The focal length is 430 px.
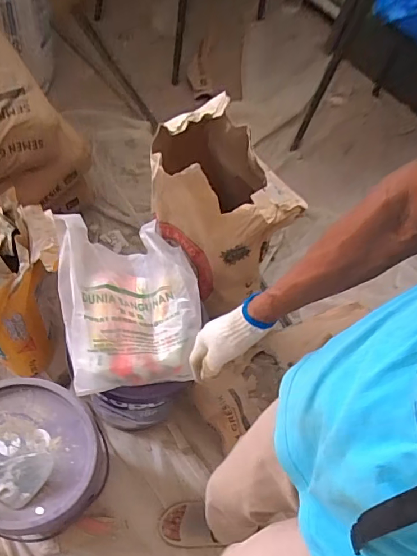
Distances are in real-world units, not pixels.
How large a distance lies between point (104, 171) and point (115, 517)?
114.2cm

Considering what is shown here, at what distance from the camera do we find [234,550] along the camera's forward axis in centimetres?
55.8

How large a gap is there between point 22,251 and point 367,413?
0.790 metres

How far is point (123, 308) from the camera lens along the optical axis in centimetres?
83.1

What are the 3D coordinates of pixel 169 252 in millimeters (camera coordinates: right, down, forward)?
(-91, -35, 951)

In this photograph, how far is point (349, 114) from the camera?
1.895 m

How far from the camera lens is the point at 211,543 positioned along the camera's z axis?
94.6cm

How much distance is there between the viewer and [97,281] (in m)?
0.837

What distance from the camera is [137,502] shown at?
0.982 meters

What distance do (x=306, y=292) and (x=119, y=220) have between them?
1.047 metres

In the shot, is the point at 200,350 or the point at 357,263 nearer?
the point at 357,263

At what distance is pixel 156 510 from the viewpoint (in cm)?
98.0

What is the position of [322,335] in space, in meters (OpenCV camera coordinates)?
(0.296, 0.181, 1.246)

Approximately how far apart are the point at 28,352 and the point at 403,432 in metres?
0.933

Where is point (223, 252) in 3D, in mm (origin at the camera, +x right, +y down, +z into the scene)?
(19, -30, 953)

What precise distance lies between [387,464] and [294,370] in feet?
0.669

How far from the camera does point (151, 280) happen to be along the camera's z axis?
93.5 centimetres

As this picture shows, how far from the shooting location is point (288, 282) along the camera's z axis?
564 mm

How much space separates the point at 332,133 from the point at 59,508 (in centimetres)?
158.0
